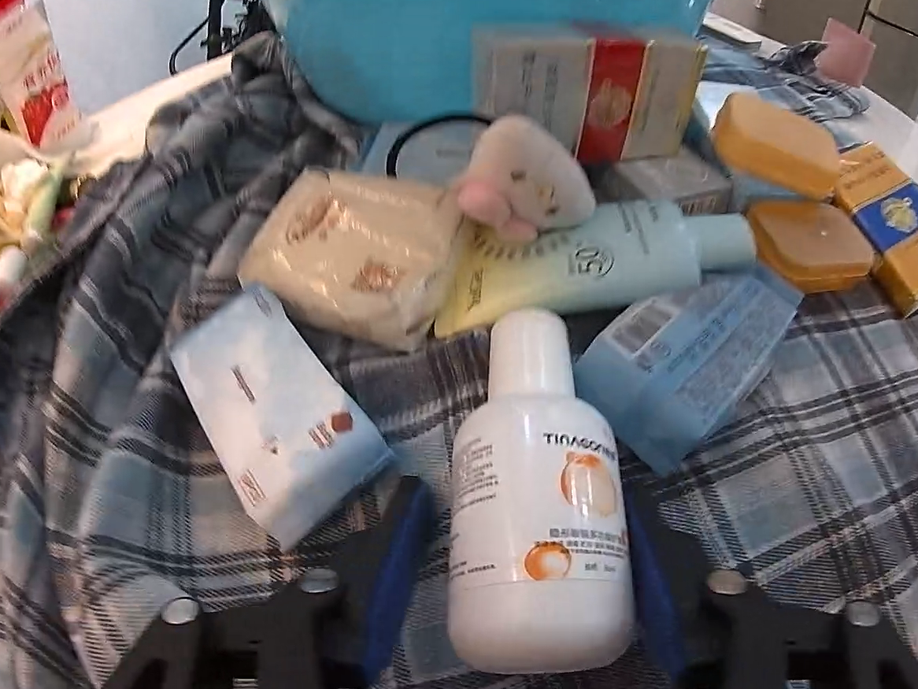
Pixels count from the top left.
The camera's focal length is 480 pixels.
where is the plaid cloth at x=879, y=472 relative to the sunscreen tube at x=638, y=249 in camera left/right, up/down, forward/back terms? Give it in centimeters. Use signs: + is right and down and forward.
[8.7, 7.5, -1.8]
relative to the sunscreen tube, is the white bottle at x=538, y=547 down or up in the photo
down
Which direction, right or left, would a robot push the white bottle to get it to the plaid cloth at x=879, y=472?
right
